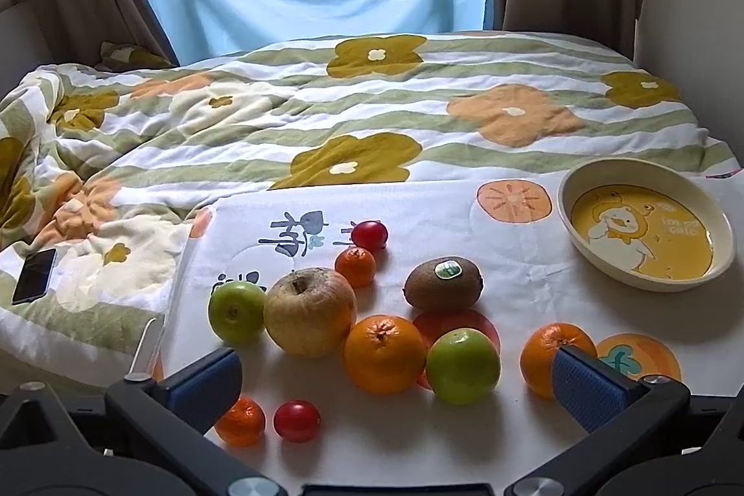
<question>How far off is the plate from whoever took this picture?</question>
<answer>approximately 453 mm</answer>
<question>What's the actual width across the kiwi?</question>
<answer>approximately 46 mm</answer>
<question>Actual length of the kiwi, please.</question>
<answer>approximately 65 mm</answer>
